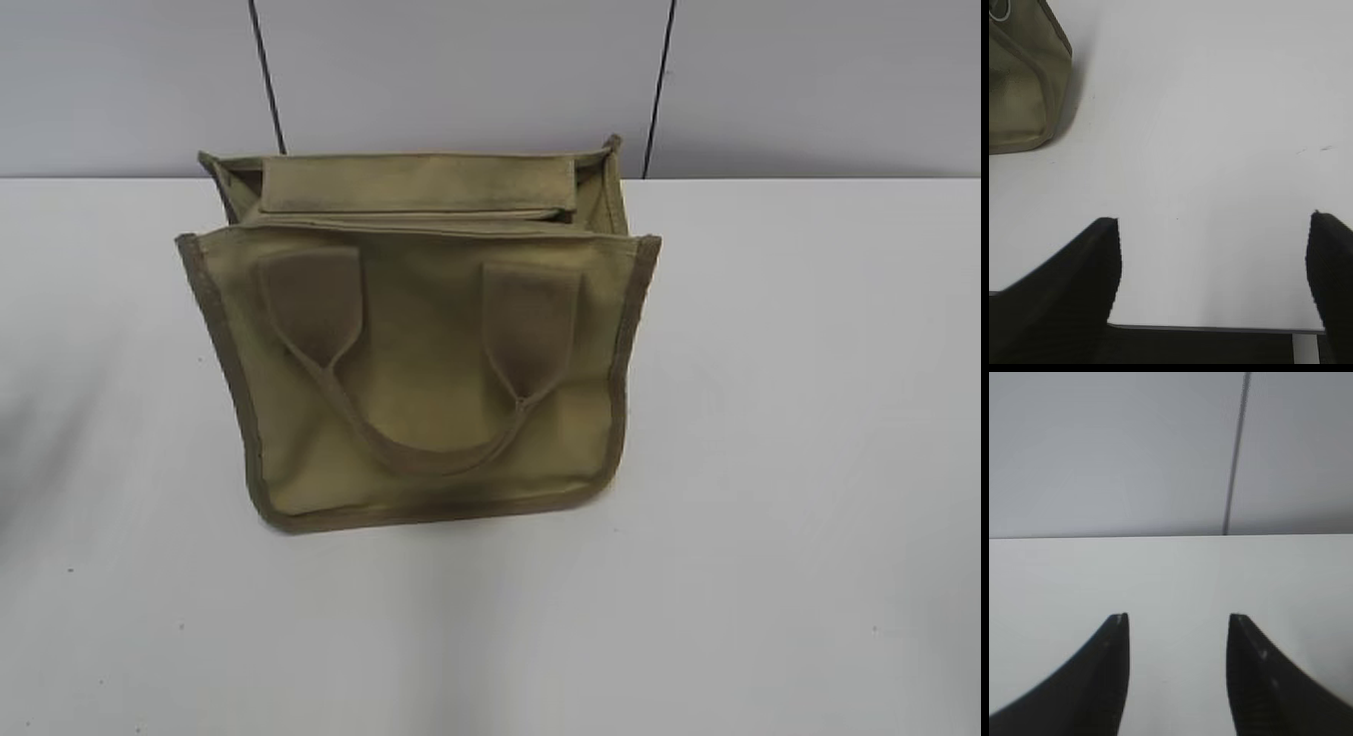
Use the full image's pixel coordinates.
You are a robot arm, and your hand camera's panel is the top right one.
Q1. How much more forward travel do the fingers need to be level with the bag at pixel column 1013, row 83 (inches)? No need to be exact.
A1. 11

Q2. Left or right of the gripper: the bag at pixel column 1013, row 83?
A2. left

